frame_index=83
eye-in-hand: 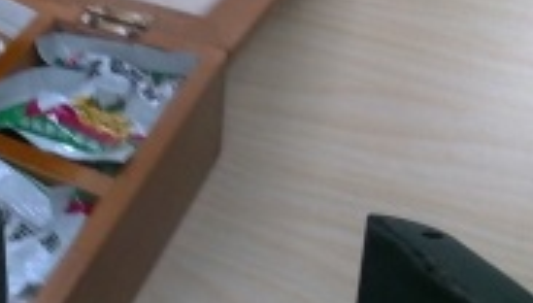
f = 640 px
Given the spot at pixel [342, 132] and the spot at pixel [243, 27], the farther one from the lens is the spot at pixel [342, 132].
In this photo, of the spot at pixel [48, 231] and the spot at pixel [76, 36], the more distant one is the spot at pixel [76, 36].
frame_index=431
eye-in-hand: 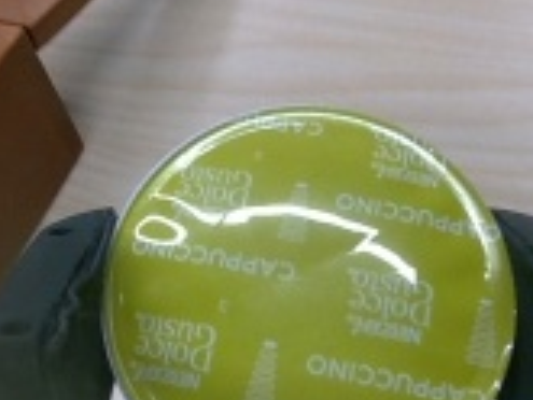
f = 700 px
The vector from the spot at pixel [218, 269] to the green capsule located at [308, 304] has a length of 12mm.
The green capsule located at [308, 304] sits 86mm from the camera.
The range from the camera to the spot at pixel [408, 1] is 248mm.
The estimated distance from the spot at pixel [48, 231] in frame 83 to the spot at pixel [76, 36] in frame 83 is 80mm.
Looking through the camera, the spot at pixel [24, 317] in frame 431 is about 73mm away.
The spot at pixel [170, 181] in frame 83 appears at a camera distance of 202mm.
